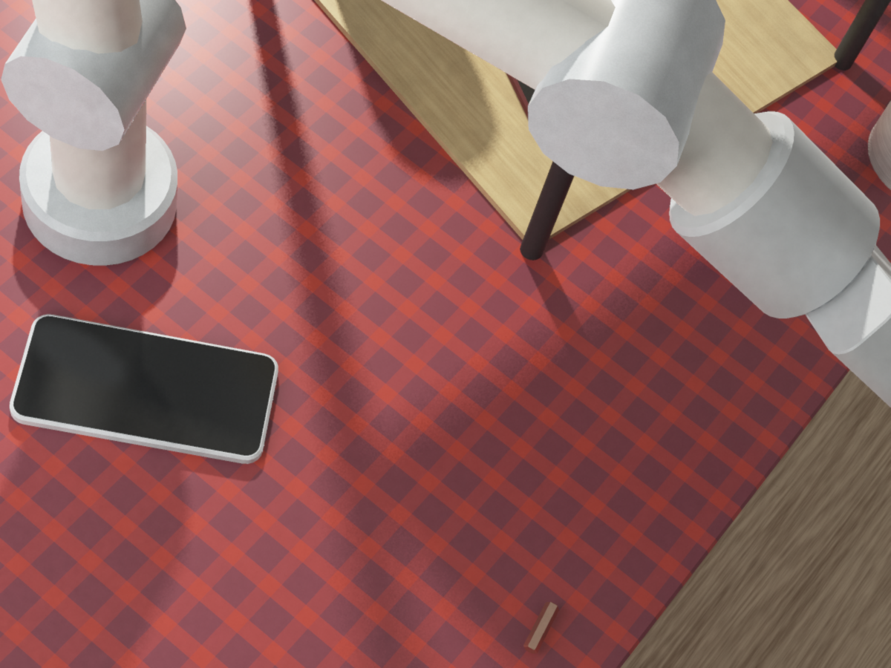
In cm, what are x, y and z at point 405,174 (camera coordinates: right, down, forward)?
(-2.6, -10.1, 106.4)

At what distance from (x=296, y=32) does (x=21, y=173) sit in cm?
22.2

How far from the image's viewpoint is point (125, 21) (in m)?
0.847

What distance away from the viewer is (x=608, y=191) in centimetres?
107.7

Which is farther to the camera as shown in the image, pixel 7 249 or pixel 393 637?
pixel 7 249

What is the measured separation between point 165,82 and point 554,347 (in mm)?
302

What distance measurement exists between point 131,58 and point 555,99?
0.256 metres

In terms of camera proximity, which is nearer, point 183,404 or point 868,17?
point 183,404

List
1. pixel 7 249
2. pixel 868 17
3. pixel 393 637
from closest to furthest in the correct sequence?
pixel 393 637
pixel 7 249
pixel 868 17

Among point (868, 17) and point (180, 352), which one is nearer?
point (180, 352)

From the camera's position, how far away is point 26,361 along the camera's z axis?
949 mm

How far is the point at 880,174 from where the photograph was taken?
44.22 inches

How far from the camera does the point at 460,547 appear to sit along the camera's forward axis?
94.6 cm

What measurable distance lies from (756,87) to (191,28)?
0.383 metres

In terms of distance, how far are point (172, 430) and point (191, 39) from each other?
0.286 m

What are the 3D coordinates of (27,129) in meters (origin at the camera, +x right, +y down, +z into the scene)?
(-0.259, -0.127, 1.034)

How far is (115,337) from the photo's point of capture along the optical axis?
96.6cm

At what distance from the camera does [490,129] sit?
3.561ft

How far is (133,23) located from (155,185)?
152 millimetres

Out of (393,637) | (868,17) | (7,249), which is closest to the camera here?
(393,637)

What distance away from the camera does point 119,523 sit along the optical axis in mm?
920

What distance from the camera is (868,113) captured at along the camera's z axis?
3.778 ft

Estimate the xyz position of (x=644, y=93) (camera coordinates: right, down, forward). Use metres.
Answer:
(0.084, -0.101, 0.705)
